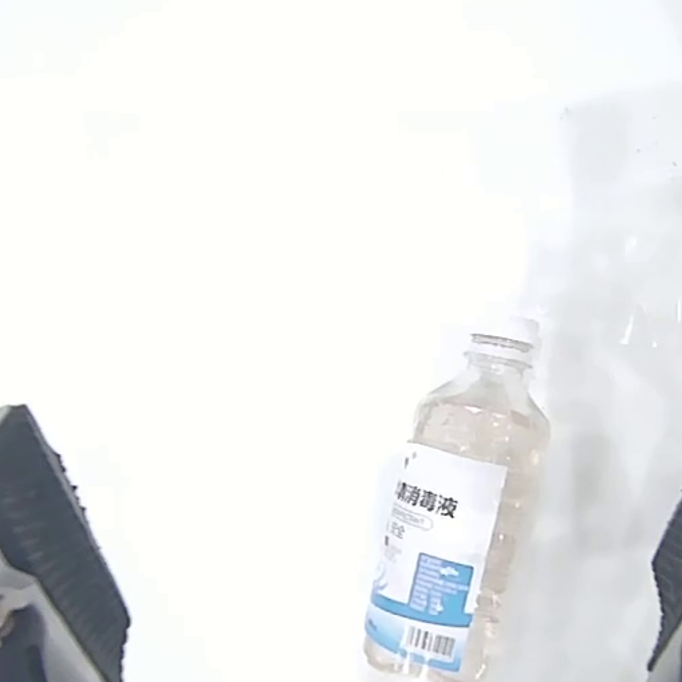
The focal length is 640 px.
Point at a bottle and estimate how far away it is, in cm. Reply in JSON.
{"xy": [460, 523], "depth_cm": 26.6}
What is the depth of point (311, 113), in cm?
34.0
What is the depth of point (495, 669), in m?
0.336
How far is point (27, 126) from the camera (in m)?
0.354
